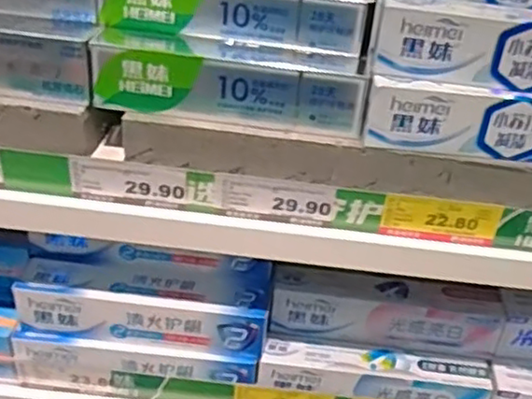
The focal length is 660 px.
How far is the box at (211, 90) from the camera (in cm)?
55.8
